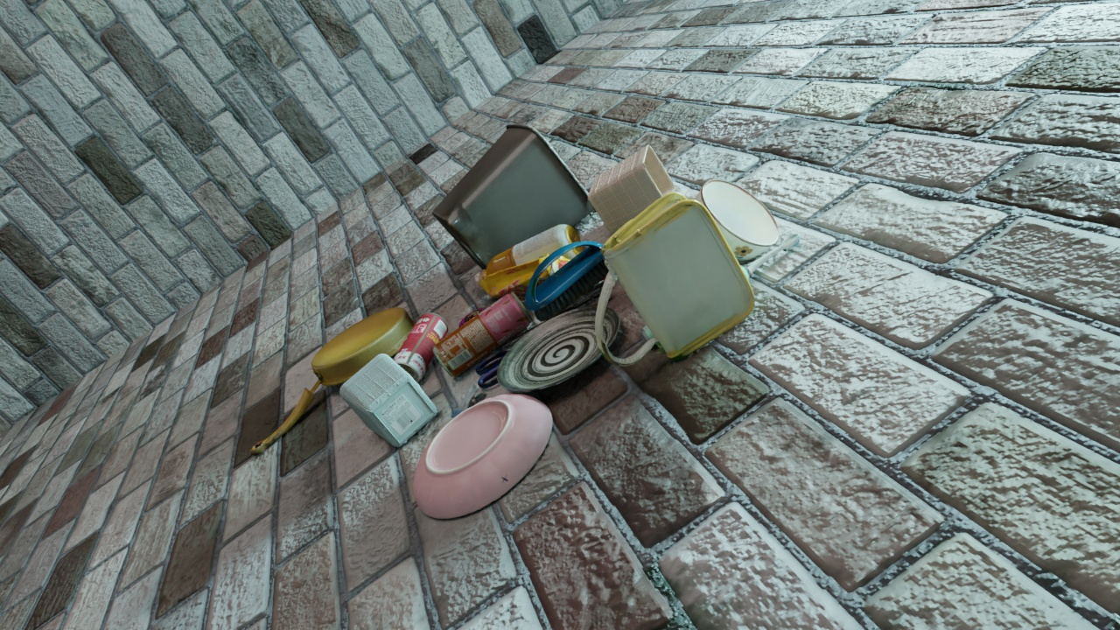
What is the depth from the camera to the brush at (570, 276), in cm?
114.1
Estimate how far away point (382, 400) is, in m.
1.09
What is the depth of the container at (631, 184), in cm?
129.1
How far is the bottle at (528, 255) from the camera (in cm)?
131.0
